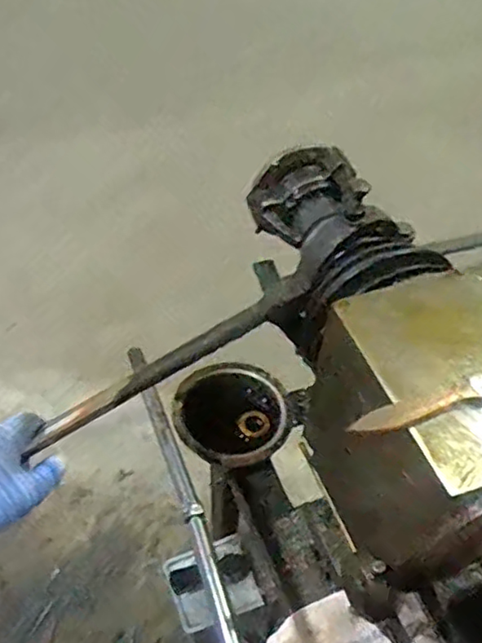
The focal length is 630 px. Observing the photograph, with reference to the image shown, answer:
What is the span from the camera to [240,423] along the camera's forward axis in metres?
0.723

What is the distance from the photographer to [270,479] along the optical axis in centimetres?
70.5

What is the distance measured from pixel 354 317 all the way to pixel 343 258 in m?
0.118

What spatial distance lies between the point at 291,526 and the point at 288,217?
33.1 cm

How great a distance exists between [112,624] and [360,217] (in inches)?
42.20

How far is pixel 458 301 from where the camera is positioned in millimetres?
488

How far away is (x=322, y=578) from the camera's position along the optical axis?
64.5cm

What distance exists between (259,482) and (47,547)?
894 mm

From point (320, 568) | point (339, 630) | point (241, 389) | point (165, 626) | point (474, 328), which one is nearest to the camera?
point (474, 328)

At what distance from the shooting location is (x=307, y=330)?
23.24 inches

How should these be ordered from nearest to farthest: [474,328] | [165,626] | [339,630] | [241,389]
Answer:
[474,328] < [339,630] < [241,389] < [165,626]

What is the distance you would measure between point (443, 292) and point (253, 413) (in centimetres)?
30.2

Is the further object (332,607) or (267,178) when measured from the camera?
(267,178)

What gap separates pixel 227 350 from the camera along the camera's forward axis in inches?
29.22

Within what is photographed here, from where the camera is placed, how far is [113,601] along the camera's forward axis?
129.4 centimetres

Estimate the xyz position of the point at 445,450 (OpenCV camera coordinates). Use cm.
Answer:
(13.1, 8.2, 39.2)

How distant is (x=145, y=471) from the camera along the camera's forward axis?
5.051 feet

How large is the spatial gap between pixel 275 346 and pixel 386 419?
1.217 ft

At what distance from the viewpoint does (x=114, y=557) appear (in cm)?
137.0

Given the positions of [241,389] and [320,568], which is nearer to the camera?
[320,568]

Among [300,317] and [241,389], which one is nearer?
[300,317]

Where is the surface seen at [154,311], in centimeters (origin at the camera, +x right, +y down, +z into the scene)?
(-25.9, -2.5, 190.3)

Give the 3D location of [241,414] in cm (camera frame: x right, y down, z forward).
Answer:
(0.0, 10.9, 72.4)
